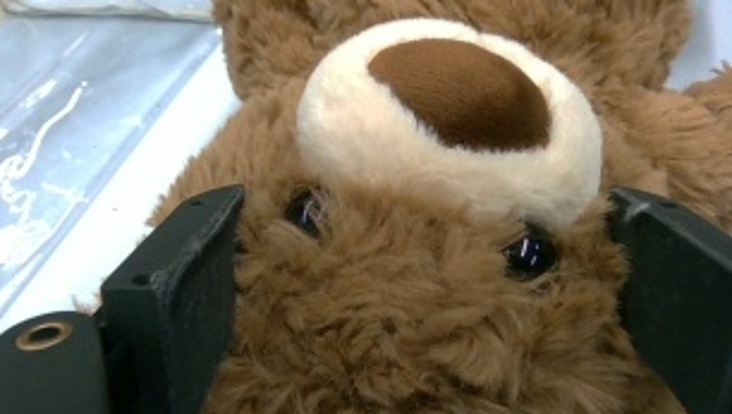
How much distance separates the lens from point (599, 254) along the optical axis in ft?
0.294

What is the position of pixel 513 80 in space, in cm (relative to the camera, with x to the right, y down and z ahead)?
(2.7, -2.3, 9.2)

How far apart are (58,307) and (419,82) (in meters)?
0.193

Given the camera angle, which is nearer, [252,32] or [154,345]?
[154,345]

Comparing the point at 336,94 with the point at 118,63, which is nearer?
the point at 336,94

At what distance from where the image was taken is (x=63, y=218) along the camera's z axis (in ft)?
0.831

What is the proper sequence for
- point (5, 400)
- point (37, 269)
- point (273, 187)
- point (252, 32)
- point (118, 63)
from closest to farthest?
point (5, 400)
point (273, 187)
point (252, 32)
point (37, 269)
point (118, 63)

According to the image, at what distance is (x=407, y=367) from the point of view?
8.0 cm

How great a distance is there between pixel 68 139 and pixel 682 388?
0.307 metres

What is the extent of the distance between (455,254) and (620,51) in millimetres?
103

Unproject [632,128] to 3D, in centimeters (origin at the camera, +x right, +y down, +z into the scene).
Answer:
(7.2, -2.1, 13.7)

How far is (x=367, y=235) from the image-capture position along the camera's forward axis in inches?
3.45

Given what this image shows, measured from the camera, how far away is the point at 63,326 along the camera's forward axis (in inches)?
2.53

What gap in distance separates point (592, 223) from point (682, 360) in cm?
2.6

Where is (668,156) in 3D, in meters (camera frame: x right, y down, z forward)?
(0.078, -0.013, 0.131)

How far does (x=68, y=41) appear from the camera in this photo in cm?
35.2

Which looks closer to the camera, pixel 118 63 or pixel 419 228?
pixel 419 228

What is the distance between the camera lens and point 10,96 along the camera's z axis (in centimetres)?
32.4

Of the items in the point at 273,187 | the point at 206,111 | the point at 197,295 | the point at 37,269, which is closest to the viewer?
the point at 197,295

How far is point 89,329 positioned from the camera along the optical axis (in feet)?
0.210

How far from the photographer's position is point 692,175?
0.130 metres

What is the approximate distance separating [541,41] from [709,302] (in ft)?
0.323

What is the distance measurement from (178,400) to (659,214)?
0.255 ft
